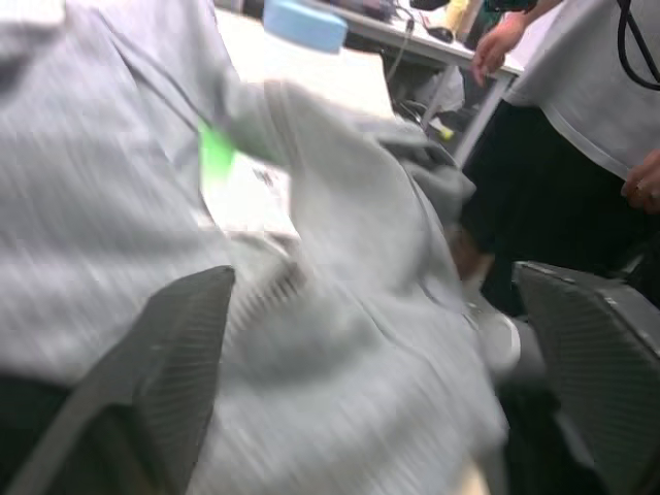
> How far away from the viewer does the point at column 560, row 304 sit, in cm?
About 8.2 cm from the camera.
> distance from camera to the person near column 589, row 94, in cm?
I'd say 75.6 cm.
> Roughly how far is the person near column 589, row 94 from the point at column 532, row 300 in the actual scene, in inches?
About 33.5 in.
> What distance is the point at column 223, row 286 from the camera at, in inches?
Somewhere near 3.6 in.
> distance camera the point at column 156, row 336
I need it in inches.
The point at column 156, row 336 sits about 2.5 in away.
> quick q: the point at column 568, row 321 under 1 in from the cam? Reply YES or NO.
NO.
